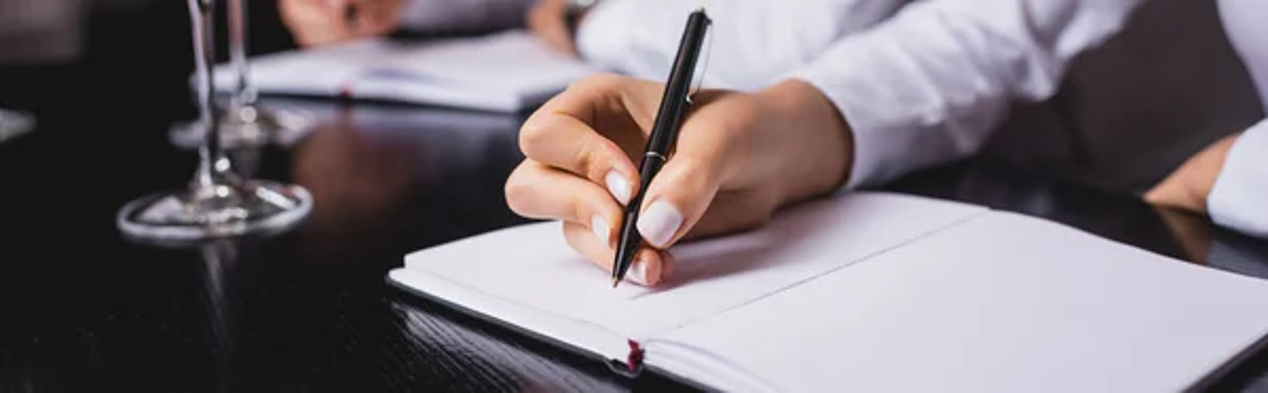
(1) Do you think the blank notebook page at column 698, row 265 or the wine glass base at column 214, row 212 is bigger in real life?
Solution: It's the blank notebook page.
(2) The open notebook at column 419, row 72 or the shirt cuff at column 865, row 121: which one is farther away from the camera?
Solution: I'd go with the open notebook.
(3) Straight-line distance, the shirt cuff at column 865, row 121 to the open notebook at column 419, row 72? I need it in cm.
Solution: About 34.6cm apart.
